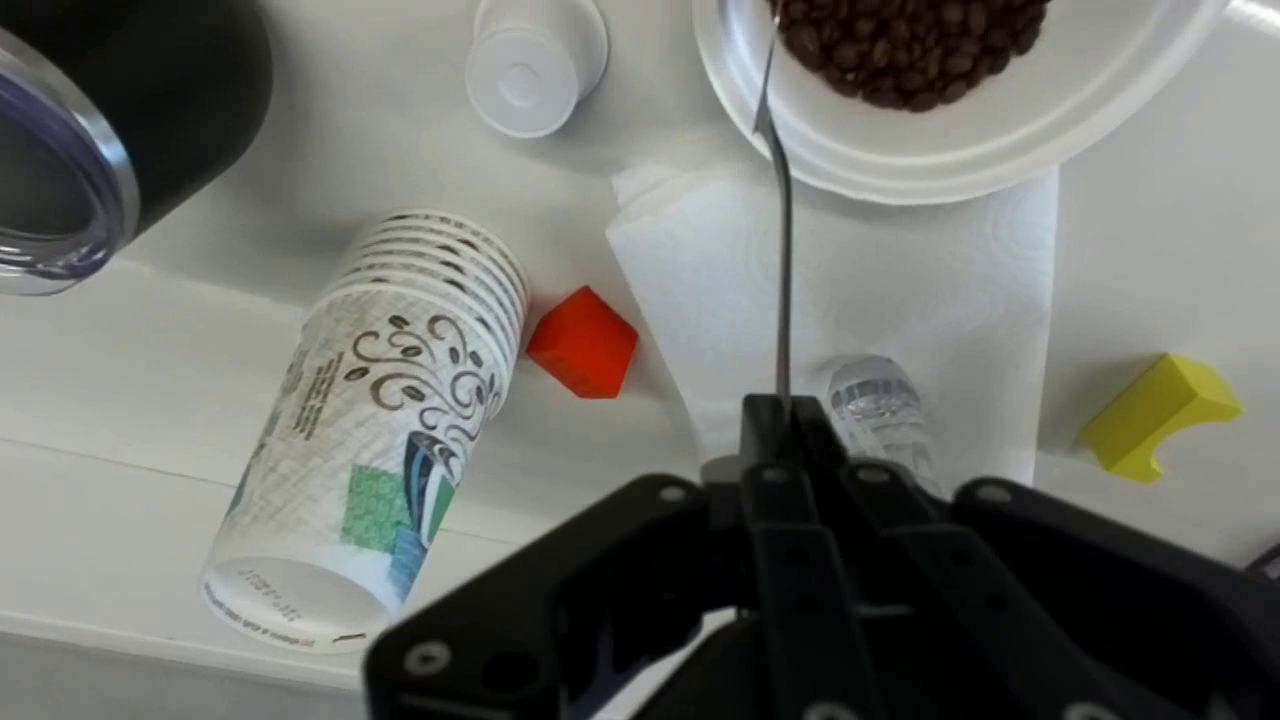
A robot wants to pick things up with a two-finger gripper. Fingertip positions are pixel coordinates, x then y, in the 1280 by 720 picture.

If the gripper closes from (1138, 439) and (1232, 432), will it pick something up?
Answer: No

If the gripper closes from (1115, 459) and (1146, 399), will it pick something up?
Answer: No

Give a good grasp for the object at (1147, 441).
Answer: [[1051, 429], [1175, 459]]

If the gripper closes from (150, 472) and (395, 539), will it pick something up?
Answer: No

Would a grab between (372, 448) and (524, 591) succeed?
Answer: No

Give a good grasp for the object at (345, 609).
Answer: [[208, 468], [457, 551]]

